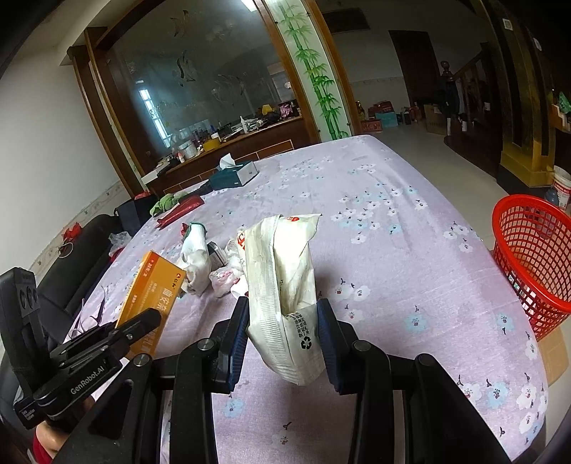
shallower of pixel column 240, row 199 and the white wrapper at column 286, row 271: The white wrapper at column 286, row 271
pixel column 184, row 301 distance to camera: 12 in
pixel column 240, row 199–the white wrapper at column 286, row 271 distance: 18 in
farther from viewpoint pixel column 205, row 298 vs pixel column 259, row 115: Pixel column 259, row 115
nearest to cam (pixel column 98, row 263|pixel column 370, row 68): Pixel column 98, row 263
sensor-to-pixel column 107, row 203 distance: 55 in
